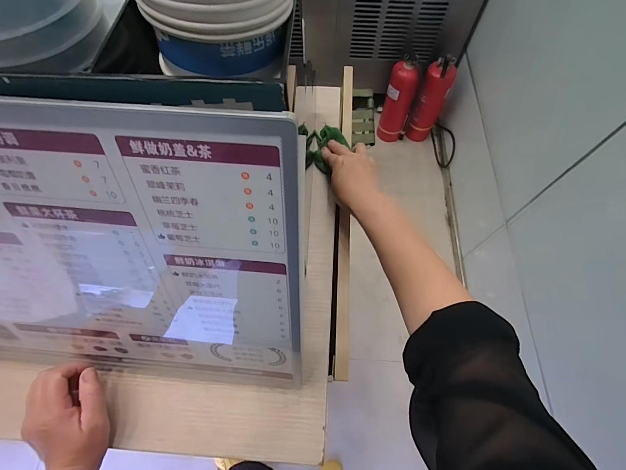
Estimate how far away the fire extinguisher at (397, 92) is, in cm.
143.9
